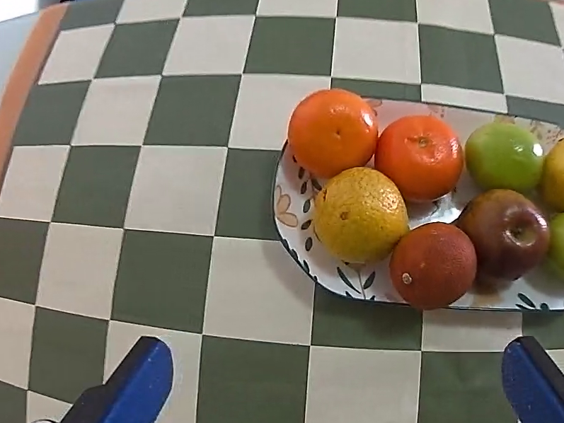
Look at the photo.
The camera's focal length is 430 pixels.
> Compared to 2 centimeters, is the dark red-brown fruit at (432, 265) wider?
yep
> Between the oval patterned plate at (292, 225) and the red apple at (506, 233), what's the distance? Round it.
14 centimeters
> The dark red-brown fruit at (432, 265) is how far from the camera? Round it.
24 centimeters
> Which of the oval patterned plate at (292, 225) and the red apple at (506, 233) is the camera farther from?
the oval patterned plate
